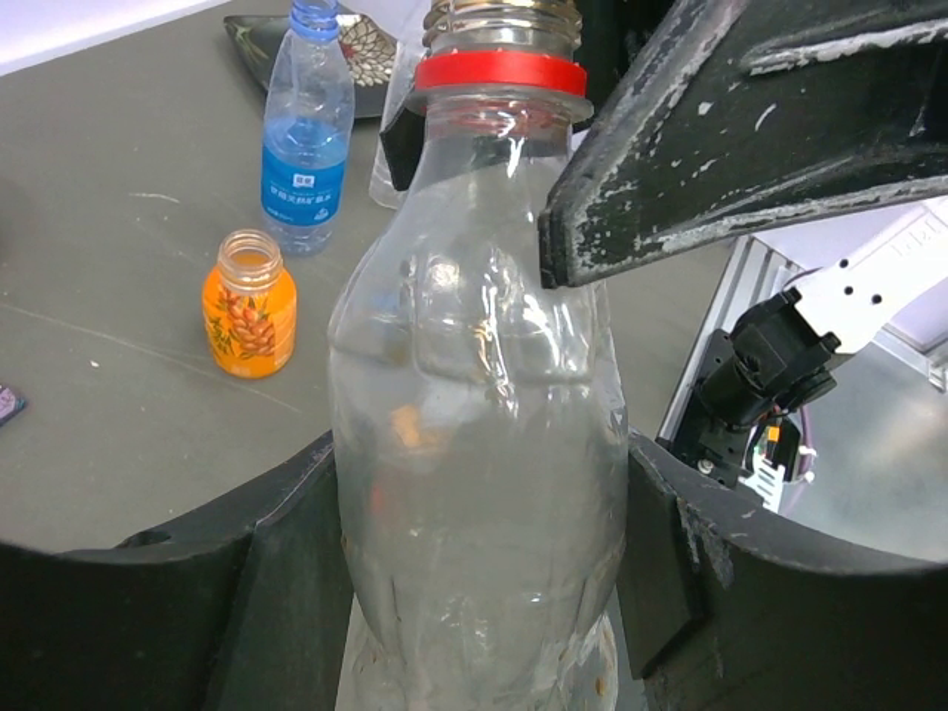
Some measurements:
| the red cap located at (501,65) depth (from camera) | 3 inches |
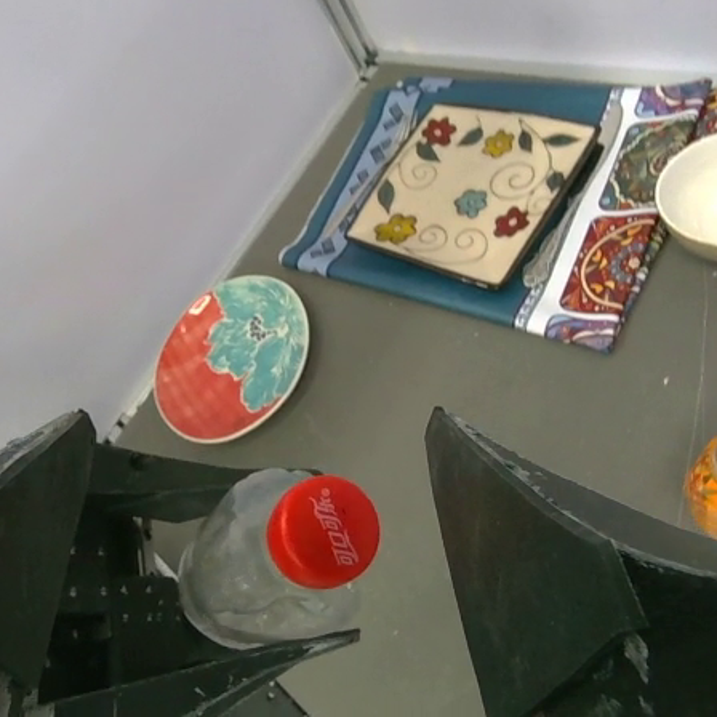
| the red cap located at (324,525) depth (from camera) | 7 inches |
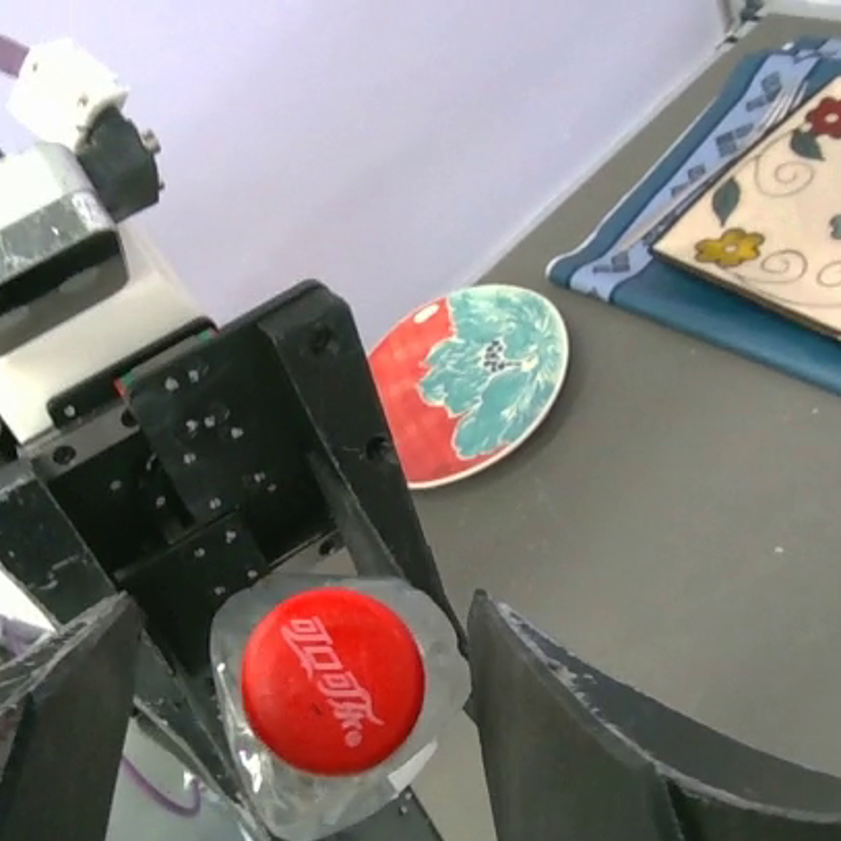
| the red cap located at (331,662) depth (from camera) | 5 inches |
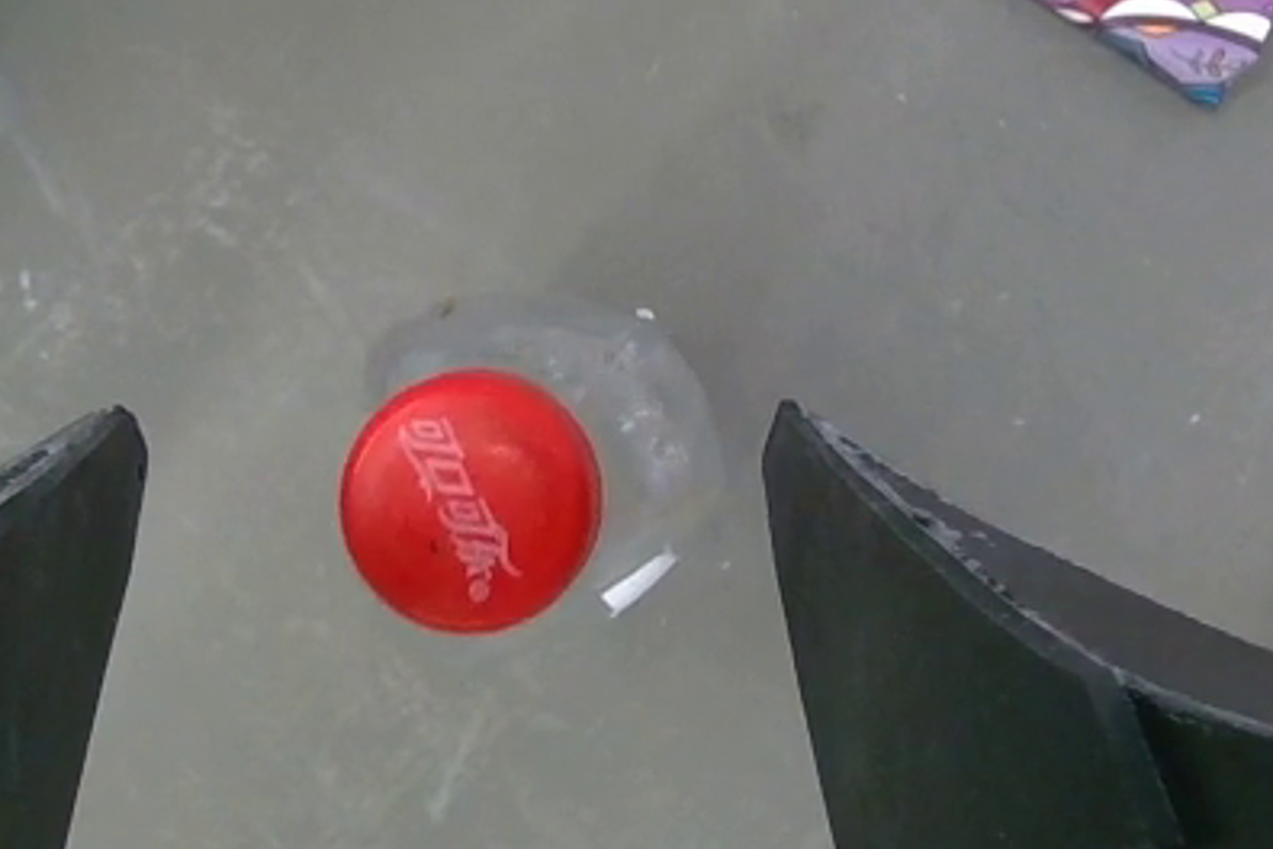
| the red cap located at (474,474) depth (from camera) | 5 inches |
